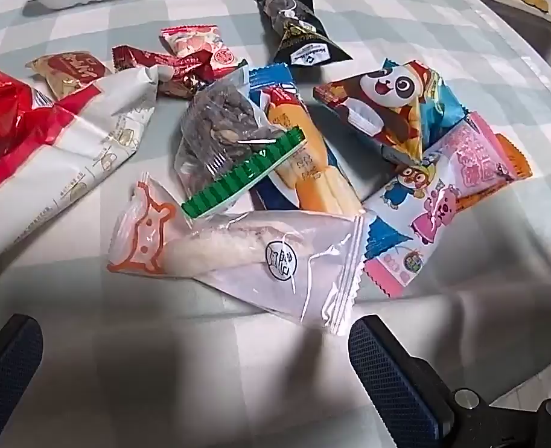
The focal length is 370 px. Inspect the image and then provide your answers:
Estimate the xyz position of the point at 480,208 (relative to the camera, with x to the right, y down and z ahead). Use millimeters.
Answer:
(132, -9, 213)

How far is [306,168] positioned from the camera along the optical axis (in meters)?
0.170

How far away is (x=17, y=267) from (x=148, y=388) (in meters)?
0.086

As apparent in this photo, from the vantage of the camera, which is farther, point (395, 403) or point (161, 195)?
point (161, 195)

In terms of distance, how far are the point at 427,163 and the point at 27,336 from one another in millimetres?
191

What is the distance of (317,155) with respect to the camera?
0.171m

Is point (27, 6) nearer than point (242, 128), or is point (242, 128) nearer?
point (242, 128)

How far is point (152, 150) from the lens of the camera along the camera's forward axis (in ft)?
0.635

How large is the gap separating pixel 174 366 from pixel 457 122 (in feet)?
0.660

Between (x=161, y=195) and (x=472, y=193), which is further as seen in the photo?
(x=472, y=193)

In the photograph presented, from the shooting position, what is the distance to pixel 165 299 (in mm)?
153

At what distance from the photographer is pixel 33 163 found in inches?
5.57

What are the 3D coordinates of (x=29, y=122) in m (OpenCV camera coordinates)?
(-0.113, -0.049, 0.143)

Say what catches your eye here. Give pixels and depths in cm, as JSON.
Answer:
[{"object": "panda bag", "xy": [394, 109], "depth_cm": 18.5}, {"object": "orange cartoon", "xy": [236, 257], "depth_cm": 14.5}, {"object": "long white packet", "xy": [36, 198], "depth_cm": 14.2}]

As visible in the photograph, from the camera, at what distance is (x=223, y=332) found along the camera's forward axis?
0.490 feet

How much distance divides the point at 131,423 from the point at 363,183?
16.5cm

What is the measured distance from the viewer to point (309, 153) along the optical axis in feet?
0.561

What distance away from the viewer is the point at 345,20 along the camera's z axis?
299 millimetres
